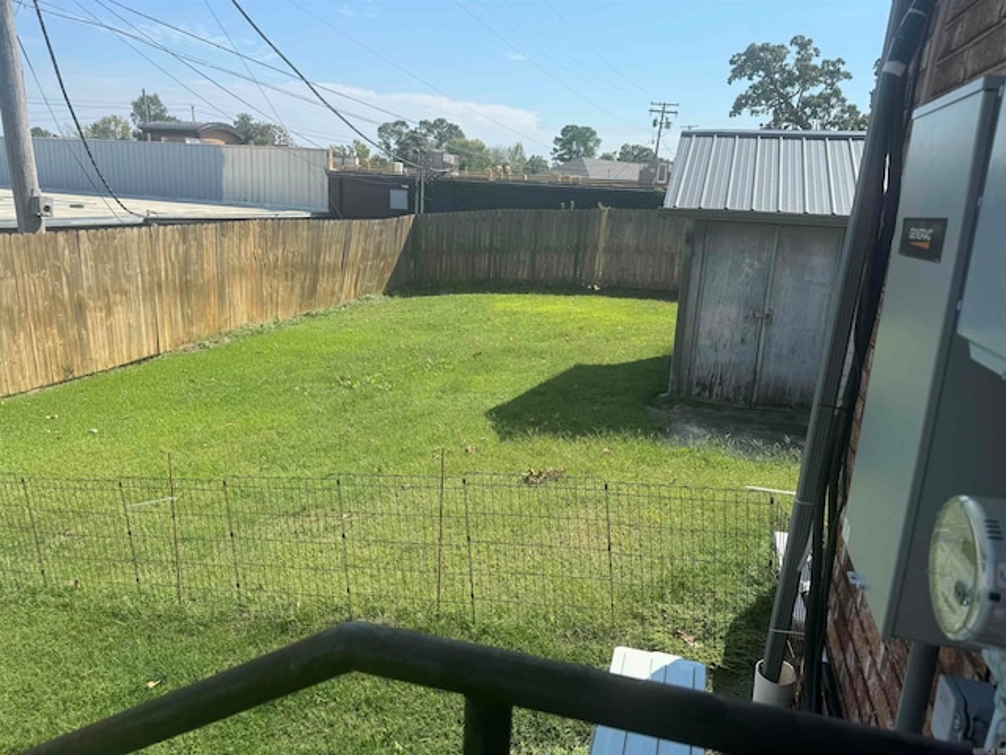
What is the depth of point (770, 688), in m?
2.820
